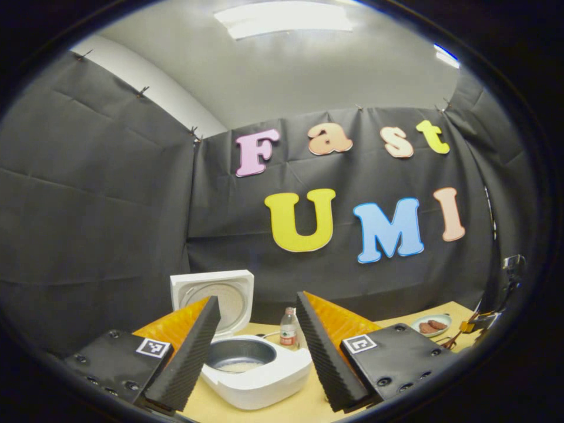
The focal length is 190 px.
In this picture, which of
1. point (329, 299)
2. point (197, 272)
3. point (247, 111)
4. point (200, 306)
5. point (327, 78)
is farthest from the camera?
point (247, 111)

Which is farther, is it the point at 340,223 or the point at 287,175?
the point at 287,175

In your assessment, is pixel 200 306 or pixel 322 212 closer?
pixel 200 306

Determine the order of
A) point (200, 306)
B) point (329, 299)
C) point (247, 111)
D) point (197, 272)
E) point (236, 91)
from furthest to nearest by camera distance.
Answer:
point (247, 111) → point (236, 91) → point (197, 272) → point (329, 299) → point (200, 306)

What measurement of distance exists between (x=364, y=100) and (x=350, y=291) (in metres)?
2.932

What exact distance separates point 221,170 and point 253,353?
1.134 metres

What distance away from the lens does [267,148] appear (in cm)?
110.7

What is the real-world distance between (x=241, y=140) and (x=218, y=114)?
2.306 meters

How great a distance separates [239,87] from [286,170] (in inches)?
89.53

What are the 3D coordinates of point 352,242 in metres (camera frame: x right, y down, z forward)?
(0.342, 0.166, 0.852)

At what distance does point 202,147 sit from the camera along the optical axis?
1.283m

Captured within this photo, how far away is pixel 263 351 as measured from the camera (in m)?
0.422

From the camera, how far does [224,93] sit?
7.523 ft

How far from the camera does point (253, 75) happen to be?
1.958 meters

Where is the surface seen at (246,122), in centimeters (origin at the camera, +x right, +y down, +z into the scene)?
(-60.9, -189.7, 310.3)

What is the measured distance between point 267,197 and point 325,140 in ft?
1.742

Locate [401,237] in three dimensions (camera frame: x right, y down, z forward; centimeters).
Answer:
(60.2, 13.9, 79.1)

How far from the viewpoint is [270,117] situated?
2937mm

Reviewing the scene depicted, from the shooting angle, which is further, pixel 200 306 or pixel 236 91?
pixel 236 91

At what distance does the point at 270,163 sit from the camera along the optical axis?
1.070 m

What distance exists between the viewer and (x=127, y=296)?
54.5 centimetres

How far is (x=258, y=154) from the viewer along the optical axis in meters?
1.111

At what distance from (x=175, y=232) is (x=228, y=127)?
306.3cm
